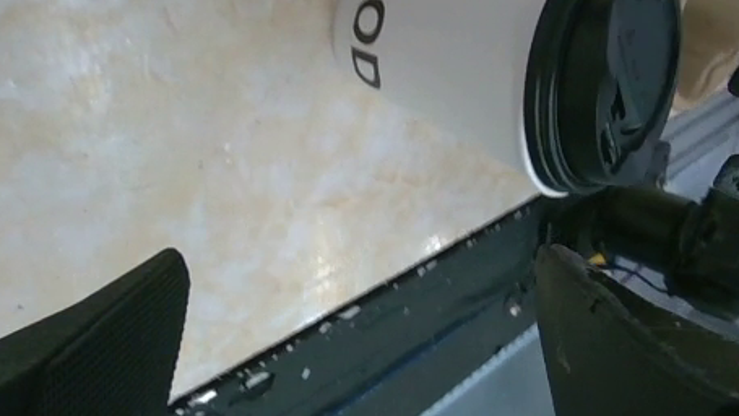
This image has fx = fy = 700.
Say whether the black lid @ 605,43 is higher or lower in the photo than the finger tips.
The black lid @ 605,43 is higher in the photo.
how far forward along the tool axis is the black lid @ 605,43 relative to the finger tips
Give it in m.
0.096 metres ahead.
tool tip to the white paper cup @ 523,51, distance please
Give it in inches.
The gap is 4.4 inches.
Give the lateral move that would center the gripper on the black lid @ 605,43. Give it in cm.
It's 7.8 centimetres to the right.
